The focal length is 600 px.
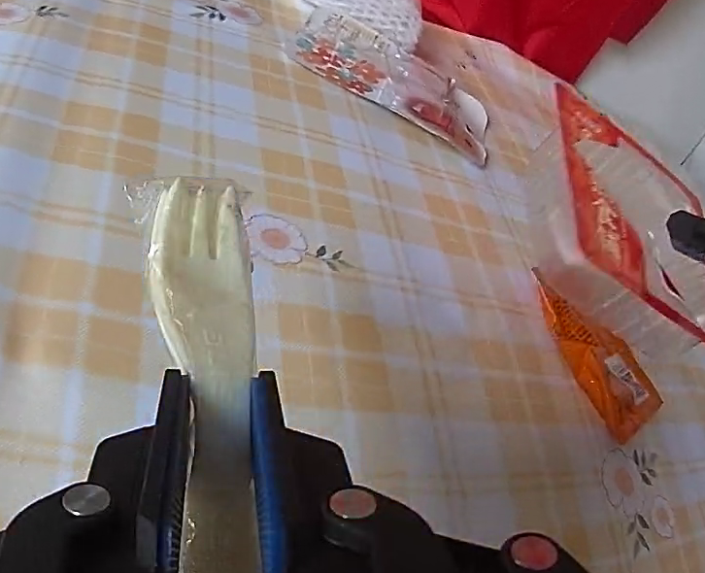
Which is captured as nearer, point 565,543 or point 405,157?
point 565,543

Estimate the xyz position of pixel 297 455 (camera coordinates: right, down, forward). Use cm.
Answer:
(-0.8, 2.6, 9.0)

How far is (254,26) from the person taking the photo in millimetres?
406

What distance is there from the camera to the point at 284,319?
0.813ft

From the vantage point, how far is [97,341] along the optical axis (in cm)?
19.8

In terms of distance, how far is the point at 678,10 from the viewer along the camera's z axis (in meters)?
0.625

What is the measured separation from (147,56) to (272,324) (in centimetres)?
19.1

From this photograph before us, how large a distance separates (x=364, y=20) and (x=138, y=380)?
0.370 m

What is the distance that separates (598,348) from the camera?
33.4cm

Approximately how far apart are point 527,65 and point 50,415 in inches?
24.29

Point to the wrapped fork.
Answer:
(201,256)

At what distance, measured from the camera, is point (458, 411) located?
264 millimetres

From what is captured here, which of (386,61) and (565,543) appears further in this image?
(386,61)

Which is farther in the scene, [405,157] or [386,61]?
[386,61]

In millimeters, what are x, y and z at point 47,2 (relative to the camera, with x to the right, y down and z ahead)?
(-187, -181, 311)

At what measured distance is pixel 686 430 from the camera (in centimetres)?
35.5

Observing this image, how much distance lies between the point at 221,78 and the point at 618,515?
335mm

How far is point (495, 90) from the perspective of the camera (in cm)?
54.6
